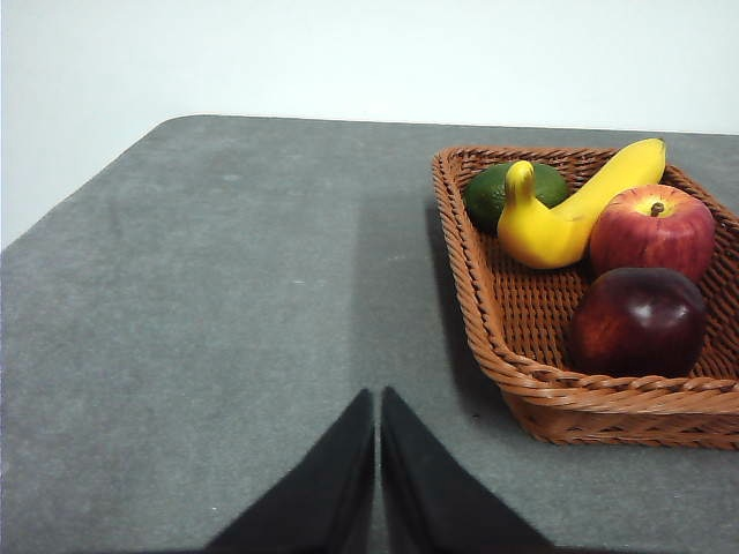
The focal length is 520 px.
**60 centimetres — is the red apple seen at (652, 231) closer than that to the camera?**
yes

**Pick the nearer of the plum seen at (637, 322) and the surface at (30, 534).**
The surface at (30, 534) is the nearer one.

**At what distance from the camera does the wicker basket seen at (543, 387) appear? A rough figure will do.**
That's 21 centimetres.

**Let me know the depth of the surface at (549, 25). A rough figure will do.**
Roughly 65 centimetres from the viewpoint.

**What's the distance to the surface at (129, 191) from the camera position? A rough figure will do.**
Looks like 49 centimetres.

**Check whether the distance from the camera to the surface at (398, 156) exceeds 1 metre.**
no

